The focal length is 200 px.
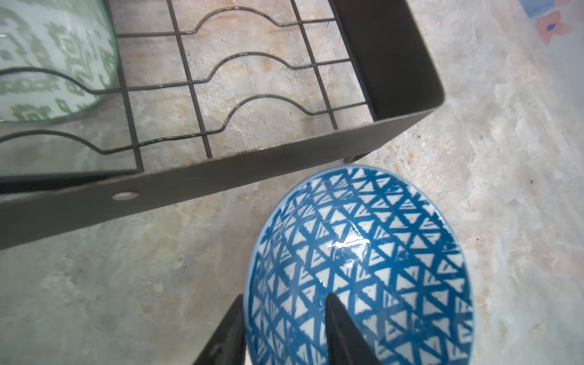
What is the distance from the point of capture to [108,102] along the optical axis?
0.14 metres

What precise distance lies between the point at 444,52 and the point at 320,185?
0.24m

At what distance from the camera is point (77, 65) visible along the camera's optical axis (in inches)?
4.61

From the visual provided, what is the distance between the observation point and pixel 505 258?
0.616 ft

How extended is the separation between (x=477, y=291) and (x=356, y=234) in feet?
0.44

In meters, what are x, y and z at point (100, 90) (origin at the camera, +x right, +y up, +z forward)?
(-0.107, 0.052, 0.116)

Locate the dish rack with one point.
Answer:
(221, 177)

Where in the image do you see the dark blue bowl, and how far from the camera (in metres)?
(356, 262), 0.139 metres

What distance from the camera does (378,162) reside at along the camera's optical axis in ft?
0.59

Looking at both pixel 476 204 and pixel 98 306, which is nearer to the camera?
pixel 98 306

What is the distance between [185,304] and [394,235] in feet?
0.45

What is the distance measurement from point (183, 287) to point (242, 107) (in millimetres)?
123

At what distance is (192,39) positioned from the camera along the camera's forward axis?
0.510 feet

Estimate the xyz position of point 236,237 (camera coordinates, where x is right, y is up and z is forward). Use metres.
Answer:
(-0.035, -0.032, 0.141)

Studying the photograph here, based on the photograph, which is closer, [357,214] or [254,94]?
[357,214]

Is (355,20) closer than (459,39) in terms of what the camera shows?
Yes

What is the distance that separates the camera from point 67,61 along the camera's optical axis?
0.12 metres

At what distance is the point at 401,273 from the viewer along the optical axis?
0.423 ft

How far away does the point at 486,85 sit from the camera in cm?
23.1
